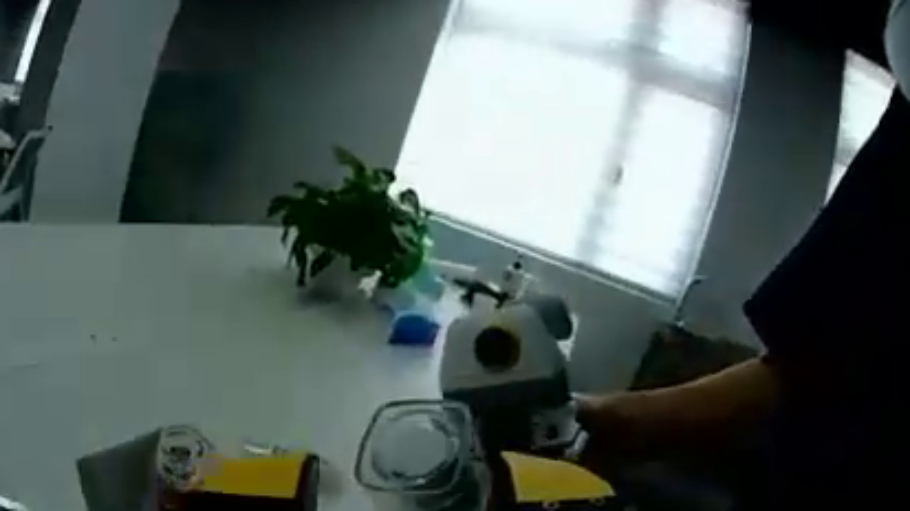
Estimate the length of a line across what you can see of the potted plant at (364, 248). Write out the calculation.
Physical size ≈ 33.4 cm
Edges: (311, 182), (394, 285)
Size in pixels = √((394 − 311)² + (285 − 182)²) = 132 px
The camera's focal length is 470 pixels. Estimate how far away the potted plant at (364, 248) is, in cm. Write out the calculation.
Distance = focal length × physical size ÷ size in pixels = 470 × 33.4 ÷ 132 = 118.9 cm
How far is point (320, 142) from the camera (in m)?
2.89
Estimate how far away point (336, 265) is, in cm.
110.6
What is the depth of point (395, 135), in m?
2.71
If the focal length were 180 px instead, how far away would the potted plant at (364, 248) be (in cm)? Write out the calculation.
Distance = focal length × physical size ÷ size in pixels = 180 × 33.4 ÷ 132 = 45.5 cm
